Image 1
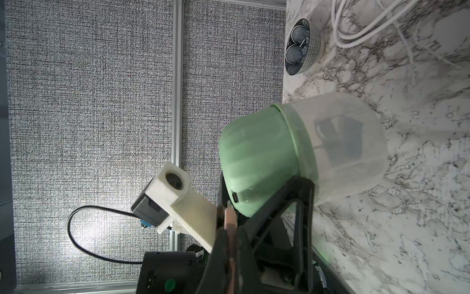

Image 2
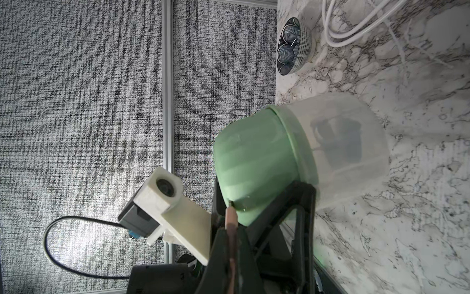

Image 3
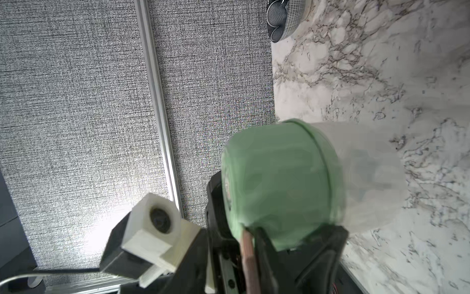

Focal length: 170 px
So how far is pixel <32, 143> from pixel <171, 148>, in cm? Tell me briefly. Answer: approx 46.2 cm
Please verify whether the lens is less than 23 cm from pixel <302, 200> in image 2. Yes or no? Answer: yes
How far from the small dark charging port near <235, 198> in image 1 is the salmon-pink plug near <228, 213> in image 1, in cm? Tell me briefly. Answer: Straight line: 2.6 cm.
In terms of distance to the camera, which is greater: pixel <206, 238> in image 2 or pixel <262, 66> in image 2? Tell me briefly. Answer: Pixel <262, 66> in image 2, by depth.
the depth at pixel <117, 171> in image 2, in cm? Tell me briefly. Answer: The depth is 60.9 cm.
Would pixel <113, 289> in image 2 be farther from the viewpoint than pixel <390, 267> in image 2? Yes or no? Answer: yes
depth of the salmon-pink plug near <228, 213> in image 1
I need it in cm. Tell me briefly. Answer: 10.6 cm or so.
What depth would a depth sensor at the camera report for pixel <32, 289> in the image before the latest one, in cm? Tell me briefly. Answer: Close to 59.4 cm.
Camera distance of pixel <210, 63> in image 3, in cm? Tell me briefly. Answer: It's 58.9 cm away.
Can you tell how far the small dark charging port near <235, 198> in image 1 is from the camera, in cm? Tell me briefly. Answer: Roughly 13.2 cm.
